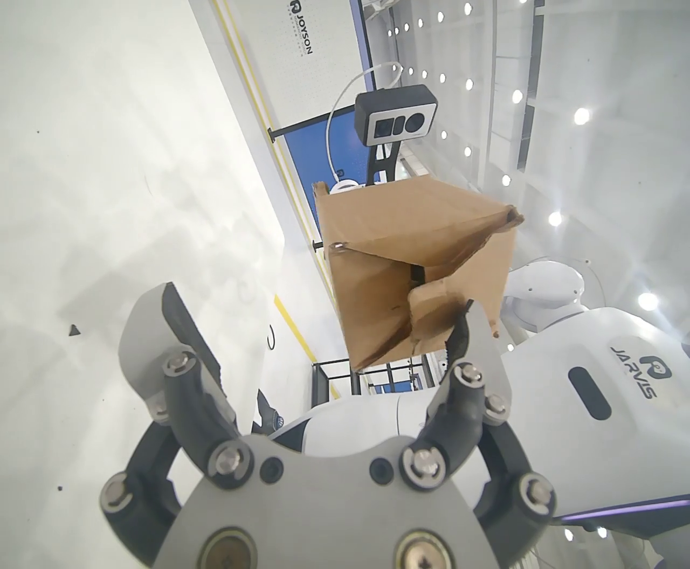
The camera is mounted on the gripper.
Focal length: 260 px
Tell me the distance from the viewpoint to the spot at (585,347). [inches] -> approx. 12.8 in
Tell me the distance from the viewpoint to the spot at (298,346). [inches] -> approx. 92.7 in
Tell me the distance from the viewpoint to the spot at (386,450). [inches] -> approx. 2.4 in
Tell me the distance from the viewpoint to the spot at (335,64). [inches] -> approx. 89.0 in
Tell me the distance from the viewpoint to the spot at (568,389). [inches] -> approx. 12.4 in
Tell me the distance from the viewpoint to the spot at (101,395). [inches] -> approx. 6.8 in
